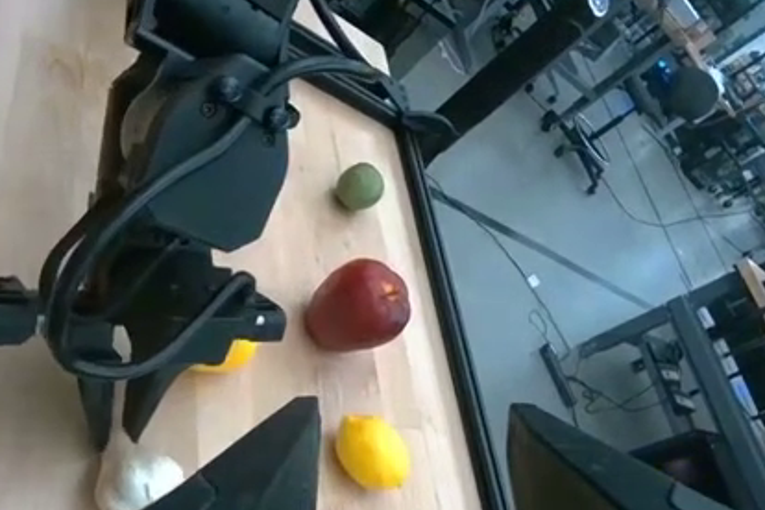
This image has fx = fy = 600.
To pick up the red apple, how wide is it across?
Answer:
approx. 8.6 cm
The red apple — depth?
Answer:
approx. 48.4 cm
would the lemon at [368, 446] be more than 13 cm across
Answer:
no
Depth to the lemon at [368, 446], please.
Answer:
approx. 46.4 cm
